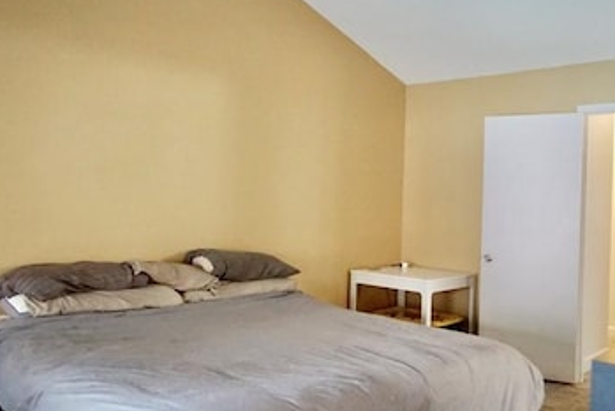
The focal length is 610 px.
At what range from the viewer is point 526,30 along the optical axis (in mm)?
4076

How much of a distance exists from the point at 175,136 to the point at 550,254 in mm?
2692

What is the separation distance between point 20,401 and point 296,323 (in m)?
1.27

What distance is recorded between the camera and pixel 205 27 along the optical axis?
4.12m

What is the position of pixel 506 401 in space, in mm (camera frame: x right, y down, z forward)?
(894, 877, 2650)

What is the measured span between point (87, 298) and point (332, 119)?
2.32 metres

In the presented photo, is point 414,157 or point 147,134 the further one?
point 414,157

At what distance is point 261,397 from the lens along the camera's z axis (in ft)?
6.86

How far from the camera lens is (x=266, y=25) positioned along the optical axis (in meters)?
4.43

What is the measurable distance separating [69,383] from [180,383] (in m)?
0.41

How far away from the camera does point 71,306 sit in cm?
322

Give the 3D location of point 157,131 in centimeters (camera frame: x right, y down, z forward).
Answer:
(-90, -45, 392)

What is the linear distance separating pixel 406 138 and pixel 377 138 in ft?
1.21

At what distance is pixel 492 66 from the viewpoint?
4.65m

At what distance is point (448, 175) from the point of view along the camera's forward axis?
5.11 meters

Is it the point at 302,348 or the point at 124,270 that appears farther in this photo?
the point at 124,270

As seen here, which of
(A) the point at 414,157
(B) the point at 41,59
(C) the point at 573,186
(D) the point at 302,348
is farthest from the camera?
(A) the point at 414,157

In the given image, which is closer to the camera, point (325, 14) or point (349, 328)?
point (349, 328)

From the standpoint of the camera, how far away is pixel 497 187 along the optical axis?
452cm

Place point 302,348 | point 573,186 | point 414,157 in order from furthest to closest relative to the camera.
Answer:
point 414,157
point 573,186
point 302,348

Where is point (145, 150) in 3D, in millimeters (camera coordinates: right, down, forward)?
(-960, -329, 3877)

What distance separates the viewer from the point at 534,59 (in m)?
4.36

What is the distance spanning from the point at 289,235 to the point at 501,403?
2.28m
